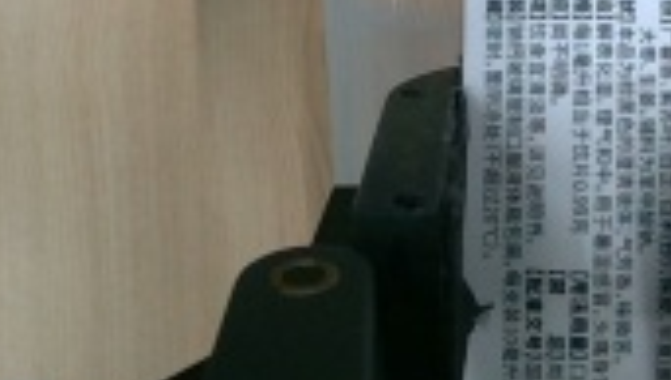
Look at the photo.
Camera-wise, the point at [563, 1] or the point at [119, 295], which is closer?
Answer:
the point at [563, 1]
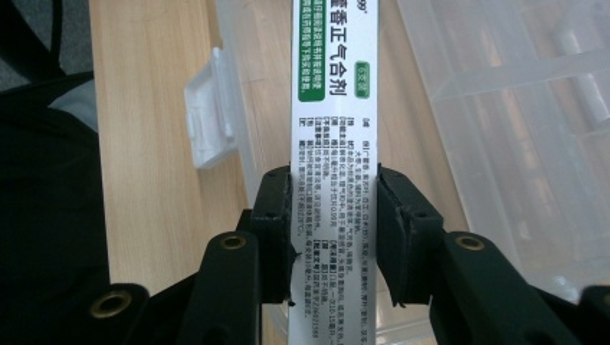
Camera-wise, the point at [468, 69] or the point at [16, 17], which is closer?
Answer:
the point at [468, 69]
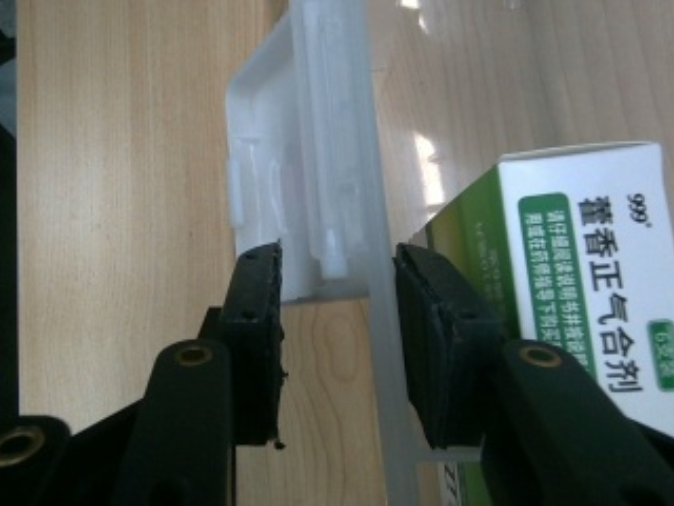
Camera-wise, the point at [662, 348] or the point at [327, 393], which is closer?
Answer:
the point at [662, 348]
